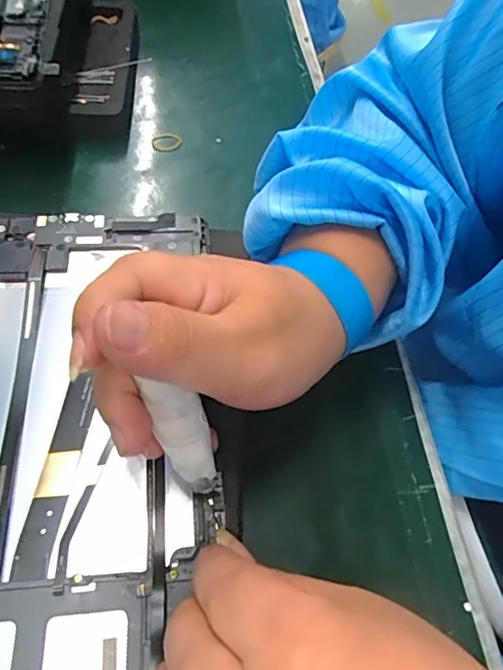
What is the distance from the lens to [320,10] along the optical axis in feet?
2.788

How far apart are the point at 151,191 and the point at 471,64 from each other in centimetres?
19.9

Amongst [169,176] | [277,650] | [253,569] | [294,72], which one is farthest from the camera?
[294,72]

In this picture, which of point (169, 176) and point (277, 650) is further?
point (169, 176)

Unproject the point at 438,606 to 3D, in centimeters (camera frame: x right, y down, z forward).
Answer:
(7.9, 11.4, 22.2)

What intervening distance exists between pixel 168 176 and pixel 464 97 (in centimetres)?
19.4

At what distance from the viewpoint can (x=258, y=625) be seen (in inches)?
5.67

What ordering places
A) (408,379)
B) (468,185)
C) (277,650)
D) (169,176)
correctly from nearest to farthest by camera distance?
(277,650)
(468,185)
(408,379)
(169,176)

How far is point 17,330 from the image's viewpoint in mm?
243

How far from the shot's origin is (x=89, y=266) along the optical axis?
26.6 cm

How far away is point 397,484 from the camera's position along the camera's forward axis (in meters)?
0.247

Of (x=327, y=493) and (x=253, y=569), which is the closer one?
(x=253, y=569)

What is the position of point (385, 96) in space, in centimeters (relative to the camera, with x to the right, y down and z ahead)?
(6.5, -11.7, 24.3)

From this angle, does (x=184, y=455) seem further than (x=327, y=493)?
No

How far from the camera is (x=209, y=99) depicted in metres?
0.395

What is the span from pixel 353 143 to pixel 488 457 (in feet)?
0.508

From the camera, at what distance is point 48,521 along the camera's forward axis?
0.203 m

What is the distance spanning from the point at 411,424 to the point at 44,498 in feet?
0.575

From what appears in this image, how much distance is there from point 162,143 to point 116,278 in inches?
9.14

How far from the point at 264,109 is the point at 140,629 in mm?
361

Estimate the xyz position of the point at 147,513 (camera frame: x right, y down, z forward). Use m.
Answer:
(-0.041, 0.070, 0.206)

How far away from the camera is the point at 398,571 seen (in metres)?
0.228

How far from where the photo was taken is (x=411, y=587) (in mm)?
225
